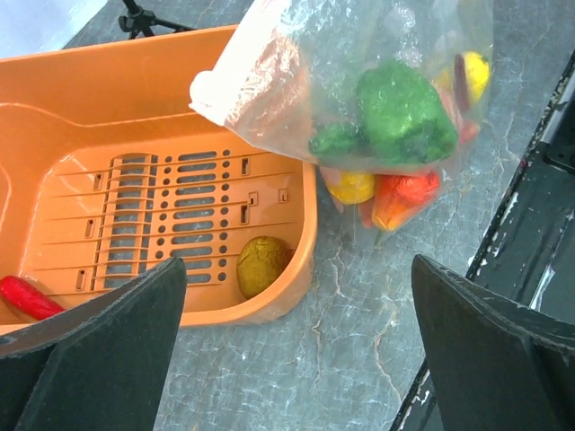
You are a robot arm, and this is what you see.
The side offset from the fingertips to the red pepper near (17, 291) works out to 0.303 m to the left.
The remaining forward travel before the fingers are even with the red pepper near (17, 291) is 0.122 m.
